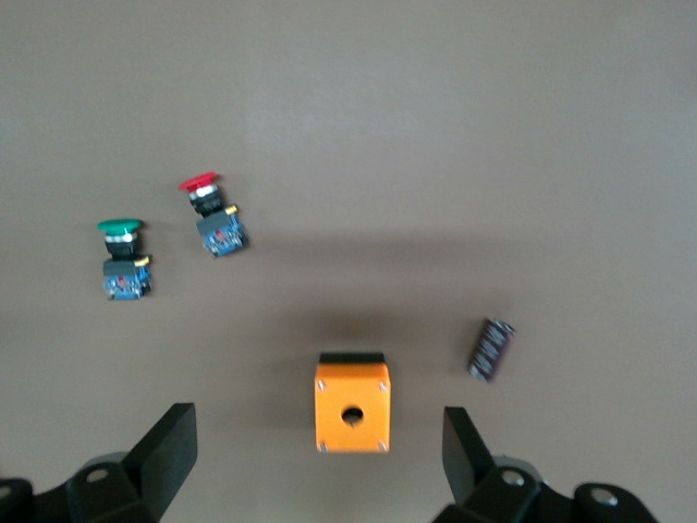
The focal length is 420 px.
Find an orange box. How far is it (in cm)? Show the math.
Location: (351, 402)
Endpoints: (352, 354), (352, 452)
Size in the image = 452 - 354 = 98 px
Real size ≈ 9.7 cm
Depth = focal length · real size / size in the image = 420 · 9.7 / 98 = 41.6 cm
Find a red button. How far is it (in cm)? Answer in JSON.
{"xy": [215, 216], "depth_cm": 40.3}
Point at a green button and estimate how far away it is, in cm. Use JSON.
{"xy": [122, 260], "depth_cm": 41.1}
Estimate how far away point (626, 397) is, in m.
0.478
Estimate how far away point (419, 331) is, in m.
0.460
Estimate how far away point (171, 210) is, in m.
0.429
